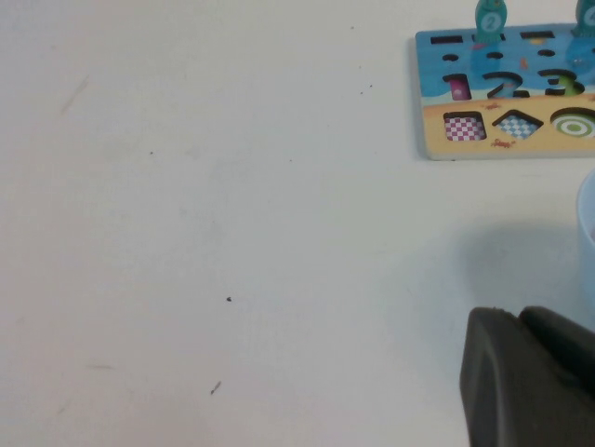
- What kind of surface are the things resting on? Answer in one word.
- Table
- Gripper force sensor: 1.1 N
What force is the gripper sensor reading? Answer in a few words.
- 1.1 N
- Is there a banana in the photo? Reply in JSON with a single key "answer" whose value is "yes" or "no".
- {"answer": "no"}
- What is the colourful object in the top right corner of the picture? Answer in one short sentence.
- It is a colourful children's puzzle board with shaped cut-outs.
- What's the range from the camera to the board at <437, 93>?
- I'd estimate 42.3cm.
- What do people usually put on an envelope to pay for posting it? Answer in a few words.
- A postage stamp
